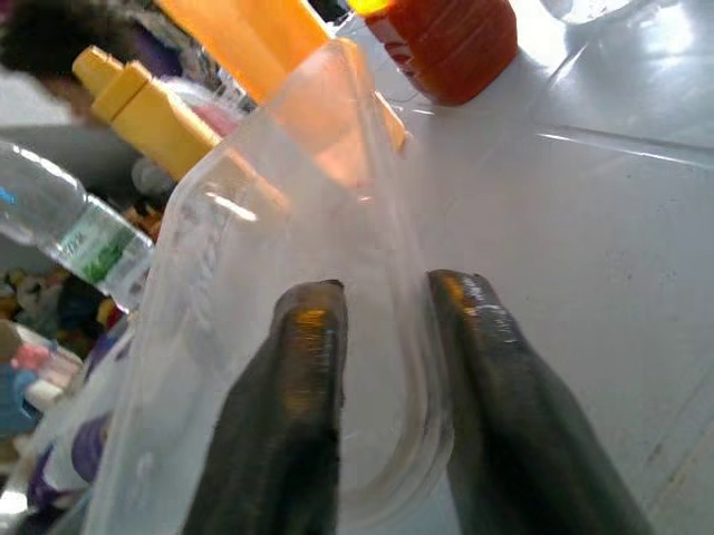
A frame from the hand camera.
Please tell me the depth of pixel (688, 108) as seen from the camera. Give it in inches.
5.4 inches, roughly.
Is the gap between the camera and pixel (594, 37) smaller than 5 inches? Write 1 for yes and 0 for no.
0
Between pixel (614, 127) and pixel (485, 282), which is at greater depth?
Farther: pixel (614, 127)
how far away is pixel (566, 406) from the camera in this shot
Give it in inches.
The camera is 2.4 inches from pixel (566, 406).
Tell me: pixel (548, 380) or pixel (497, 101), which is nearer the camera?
The nearer one is pixel (548, 380).
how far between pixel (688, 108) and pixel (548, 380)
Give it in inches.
~4.9 inches
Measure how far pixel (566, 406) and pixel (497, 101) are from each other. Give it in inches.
Approximately 7.4 inches.
